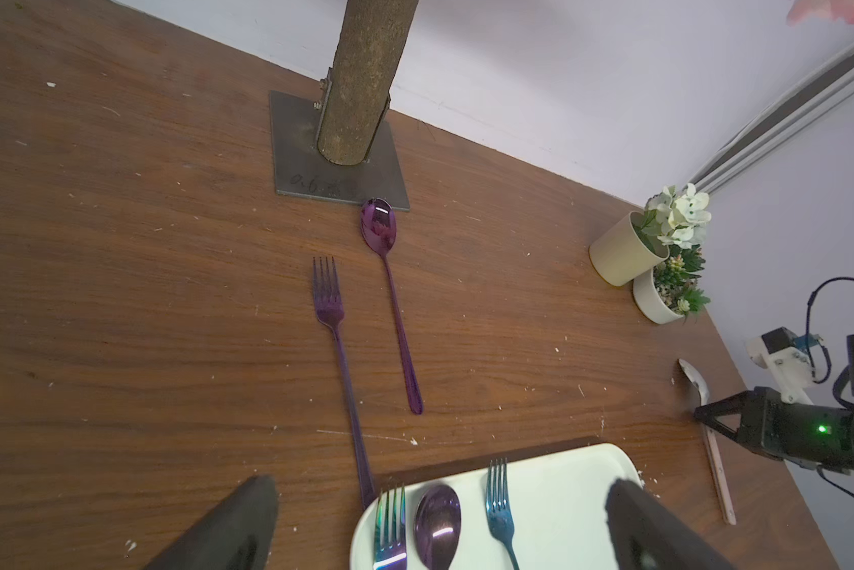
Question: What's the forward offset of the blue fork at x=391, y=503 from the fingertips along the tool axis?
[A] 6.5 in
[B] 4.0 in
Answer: [B] 4.0 in

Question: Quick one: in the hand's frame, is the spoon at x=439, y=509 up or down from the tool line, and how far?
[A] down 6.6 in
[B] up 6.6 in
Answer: [A] down 6.6 in

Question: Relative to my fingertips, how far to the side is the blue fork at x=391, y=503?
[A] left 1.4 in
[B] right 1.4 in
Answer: [A] left 1.4 in

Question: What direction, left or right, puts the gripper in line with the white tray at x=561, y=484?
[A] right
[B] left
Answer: [A] right

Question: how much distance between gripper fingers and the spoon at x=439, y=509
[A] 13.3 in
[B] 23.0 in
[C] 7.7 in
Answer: [C] 7.7 in

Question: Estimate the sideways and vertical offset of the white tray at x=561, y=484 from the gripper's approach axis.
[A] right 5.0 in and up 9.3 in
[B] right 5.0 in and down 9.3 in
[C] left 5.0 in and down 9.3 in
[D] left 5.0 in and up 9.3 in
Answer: [B] right 5.0 in and down 9.3 in

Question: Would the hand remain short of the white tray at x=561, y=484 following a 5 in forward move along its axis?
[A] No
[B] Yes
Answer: [B] Yes

